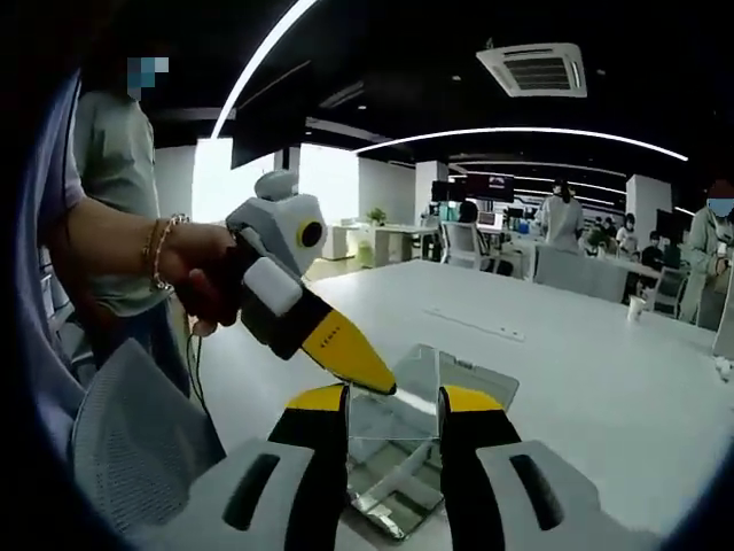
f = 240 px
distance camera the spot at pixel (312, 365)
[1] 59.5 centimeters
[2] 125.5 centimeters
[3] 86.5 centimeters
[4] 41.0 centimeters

[4]

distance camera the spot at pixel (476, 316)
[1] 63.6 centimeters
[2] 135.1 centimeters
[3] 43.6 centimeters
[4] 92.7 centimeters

[1]

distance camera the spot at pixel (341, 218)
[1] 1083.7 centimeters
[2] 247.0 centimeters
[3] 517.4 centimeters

[3]

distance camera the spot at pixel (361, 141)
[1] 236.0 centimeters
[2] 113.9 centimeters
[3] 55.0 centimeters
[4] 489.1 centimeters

[4]

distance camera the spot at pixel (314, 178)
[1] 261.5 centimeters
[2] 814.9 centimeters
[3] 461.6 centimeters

[3]

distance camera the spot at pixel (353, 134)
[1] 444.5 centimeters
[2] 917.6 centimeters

[1]

